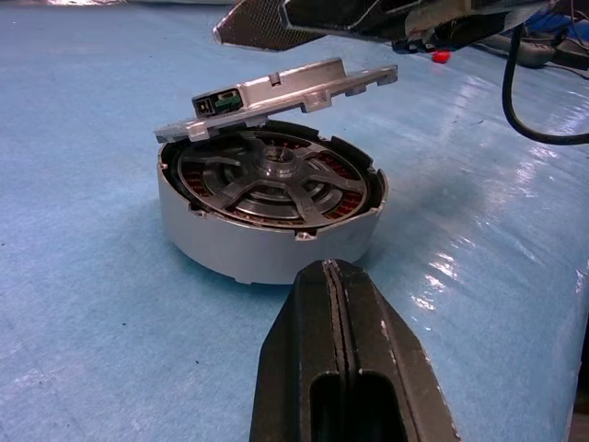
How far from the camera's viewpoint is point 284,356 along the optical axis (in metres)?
0.068

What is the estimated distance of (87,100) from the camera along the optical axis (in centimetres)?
24.1

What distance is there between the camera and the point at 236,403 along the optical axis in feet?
0.336

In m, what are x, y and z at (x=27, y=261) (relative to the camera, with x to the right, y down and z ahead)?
(-0.099, 0.014, 0.131)

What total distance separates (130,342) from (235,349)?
0.033 meters

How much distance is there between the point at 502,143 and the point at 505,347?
0.805 ft

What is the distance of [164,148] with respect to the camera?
141mm

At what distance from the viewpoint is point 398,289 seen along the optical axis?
154 mm

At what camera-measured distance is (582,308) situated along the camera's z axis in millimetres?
168

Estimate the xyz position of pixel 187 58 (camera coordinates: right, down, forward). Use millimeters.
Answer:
(-107, -164, 352)

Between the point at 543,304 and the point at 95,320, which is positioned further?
the point at 543,304

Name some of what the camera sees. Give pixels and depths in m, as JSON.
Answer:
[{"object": "spoked rotor", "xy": [273, 175], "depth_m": 0.144}, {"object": "motor housing", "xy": [268, 241], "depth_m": 0.120}]

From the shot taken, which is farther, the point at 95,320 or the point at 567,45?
the point at 567,45

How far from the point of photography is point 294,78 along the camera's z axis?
129 millimetres

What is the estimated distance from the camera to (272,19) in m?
0.135

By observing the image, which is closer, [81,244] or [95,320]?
[95,320]

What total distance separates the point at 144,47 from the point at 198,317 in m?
0.325

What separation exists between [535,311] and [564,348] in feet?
0.059
